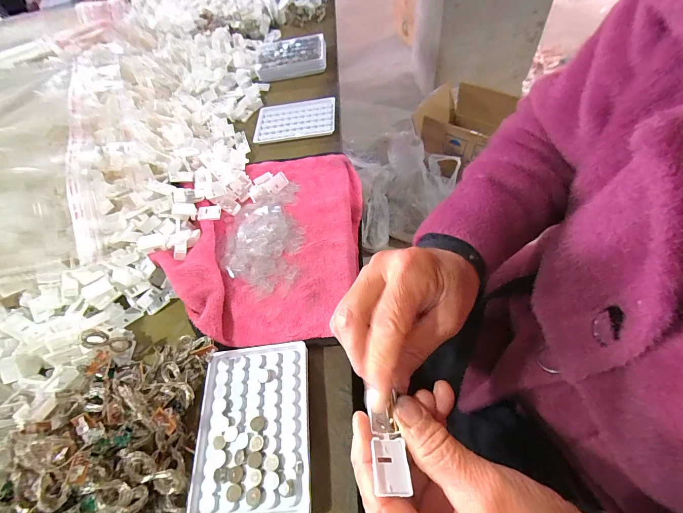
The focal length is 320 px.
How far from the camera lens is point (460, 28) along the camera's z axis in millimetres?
1332

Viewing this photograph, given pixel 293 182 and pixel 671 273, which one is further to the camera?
pixel 293 182

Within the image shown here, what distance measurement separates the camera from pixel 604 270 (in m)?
0.226

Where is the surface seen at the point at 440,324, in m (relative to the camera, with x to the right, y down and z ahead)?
(0.067, 0.045, 0.212)

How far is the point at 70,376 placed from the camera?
30.3 cm

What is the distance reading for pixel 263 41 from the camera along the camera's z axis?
0.663m

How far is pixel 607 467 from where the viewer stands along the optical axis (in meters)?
0.253

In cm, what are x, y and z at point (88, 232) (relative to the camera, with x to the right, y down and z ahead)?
(-27.0, -2.6, 33.8)

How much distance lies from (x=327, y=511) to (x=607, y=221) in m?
0.293

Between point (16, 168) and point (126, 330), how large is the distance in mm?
221

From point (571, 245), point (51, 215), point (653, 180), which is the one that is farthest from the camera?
point (51, 215)

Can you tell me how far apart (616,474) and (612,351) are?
0.122 metres

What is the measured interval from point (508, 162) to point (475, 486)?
0.869ft

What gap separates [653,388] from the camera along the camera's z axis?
19.4 centimetres

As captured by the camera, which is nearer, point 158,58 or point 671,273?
point 671,273

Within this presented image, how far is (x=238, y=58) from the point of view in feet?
1.963

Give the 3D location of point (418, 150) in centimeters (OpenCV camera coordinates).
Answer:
(27.7, -38.2, 114.2)

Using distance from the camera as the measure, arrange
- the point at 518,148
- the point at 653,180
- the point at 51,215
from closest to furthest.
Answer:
the point at 653,180
the point at 518,148
the point at 51,215

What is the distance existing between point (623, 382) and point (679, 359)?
4.1 cm

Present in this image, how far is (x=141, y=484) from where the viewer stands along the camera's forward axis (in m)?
0.243

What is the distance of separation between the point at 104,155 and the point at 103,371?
25.3 cm

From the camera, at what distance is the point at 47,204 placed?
345 mm

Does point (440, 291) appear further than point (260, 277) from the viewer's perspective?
No
